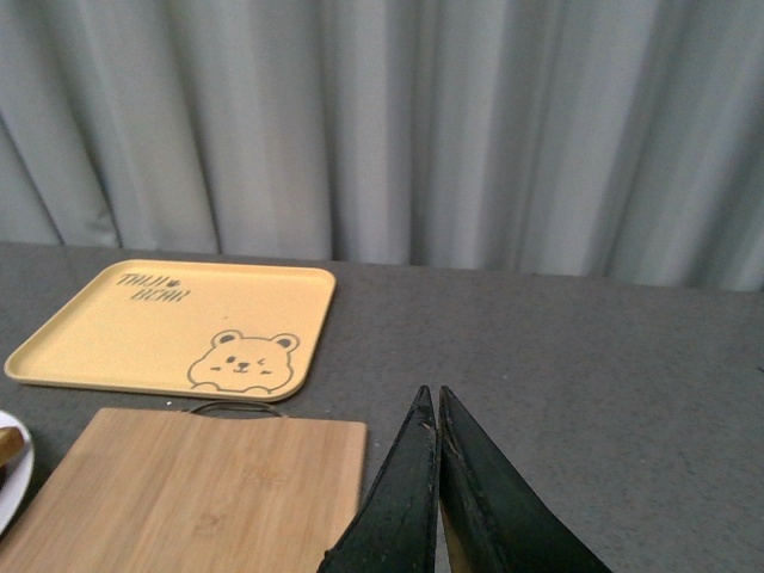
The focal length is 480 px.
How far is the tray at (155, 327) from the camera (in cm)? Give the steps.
True span ~ 30.7 cm
Opposite edges: (51, 318), (318, 336)
Span in the image = sqrt((318 - 51)**2 + (336 - 318)**2) = 268 px
Distance from the camera = focal length * true span / span in the image = 480 * 30.7 / 268 = 55.0 cm
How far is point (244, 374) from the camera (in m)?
0.476
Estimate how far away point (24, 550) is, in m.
0.316
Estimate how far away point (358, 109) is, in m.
0.555
